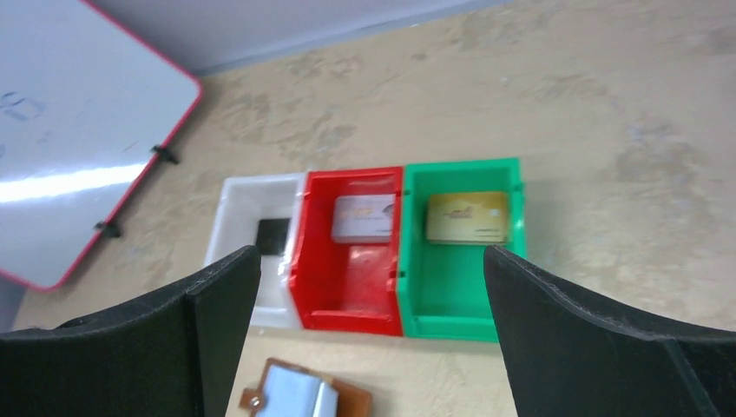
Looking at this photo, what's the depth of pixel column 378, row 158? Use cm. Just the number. 52.8
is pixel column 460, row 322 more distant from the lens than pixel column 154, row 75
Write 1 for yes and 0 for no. 0
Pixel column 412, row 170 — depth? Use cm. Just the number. 41.4
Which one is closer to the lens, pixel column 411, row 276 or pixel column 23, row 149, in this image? pixel column 411, row 276
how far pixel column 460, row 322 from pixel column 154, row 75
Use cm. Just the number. 61.4
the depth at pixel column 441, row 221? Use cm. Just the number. 44.4
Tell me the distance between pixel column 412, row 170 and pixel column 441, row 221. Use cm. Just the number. 7.4
